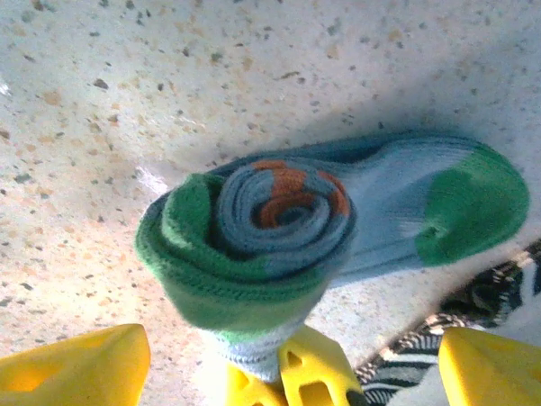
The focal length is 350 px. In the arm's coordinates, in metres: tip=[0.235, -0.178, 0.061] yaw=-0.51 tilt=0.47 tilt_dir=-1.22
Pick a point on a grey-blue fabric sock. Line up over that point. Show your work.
Grey-blue fabric sock: pixel (271, 243)
Where the gripper would land: (241, 214)
Error right in the image ≈ 0.000 m
Error up in the image ≈ 0.025 m (measured in the arm's xy plane; from this camera angle, the point appears below the landing spot)
Image right, in the arm's axes = (cos(yaw), sin(yaw)) = (cos(-0.51), sin(-0.51)) = (0.873, -0.488)
Image up, in the arm's axes = (-sin(yaw), cos(yaw)) = (0.488, 0.873)
Move = error right × image right + error up × image up = 0.000 × (0.873, -0.488) + 0.025 × (0.488, 0.873) = (0.012, 0.022) m
Target = tip + move = (0.235, -0.178) + (0.012, 0.022) = (0.247, -0.156) m
Distance to move = √(0.012² + 0.022²) = 0.025 m
Already lined up (within 0.02 m)? 0.025 ≥ 0.02, so no
